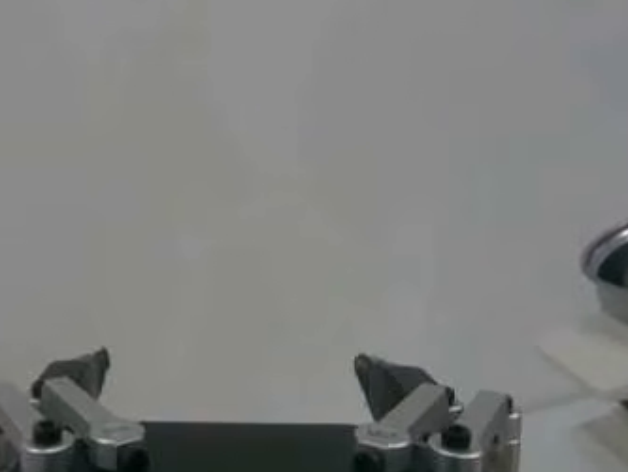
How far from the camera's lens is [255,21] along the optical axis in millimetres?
620

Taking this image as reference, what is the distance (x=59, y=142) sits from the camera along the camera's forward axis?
619 mm

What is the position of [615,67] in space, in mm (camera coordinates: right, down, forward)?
(291, -166, 654)

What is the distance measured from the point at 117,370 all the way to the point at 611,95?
578 mm

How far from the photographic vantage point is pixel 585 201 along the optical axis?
2.199ft

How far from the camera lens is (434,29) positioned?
2.087ft

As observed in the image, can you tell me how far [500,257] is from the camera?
2.204 ft

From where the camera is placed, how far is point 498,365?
0.686 meters

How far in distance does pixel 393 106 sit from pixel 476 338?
25.4cm

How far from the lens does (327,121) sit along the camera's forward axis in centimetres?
63.9

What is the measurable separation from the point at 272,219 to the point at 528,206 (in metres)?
0.258

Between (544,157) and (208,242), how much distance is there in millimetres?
349

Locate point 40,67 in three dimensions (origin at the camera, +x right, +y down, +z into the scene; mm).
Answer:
(-285, -177, 607)

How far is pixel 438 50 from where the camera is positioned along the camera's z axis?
2.096 ft

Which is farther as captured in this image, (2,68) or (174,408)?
(174,408)

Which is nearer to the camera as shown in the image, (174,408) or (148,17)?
(148,17)

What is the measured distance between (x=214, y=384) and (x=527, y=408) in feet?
1.060

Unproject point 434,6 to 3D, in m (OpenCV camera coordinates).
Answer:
(0.117, -0.227, 0.633)

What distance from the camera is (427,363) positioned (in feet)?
2.233

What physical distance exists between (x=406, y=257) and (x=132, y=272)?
28.6cm
